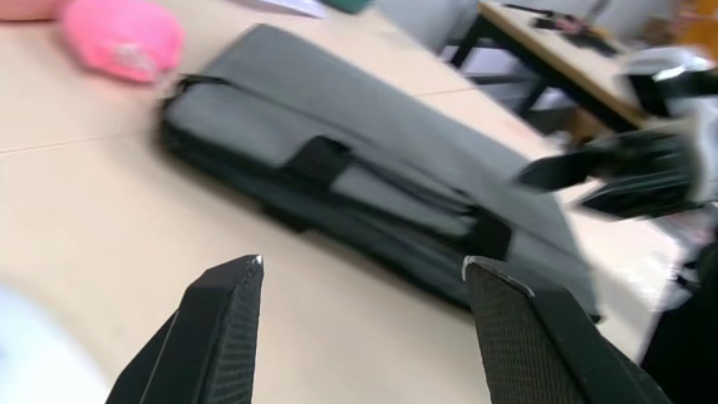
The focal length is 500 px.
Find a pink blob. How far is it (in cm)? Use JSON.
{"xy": [122, 35], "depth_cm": 41.5}
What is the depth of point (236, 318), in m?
0.08
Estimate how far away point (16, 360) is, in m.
0.22
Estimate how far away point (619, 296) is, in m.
0.47
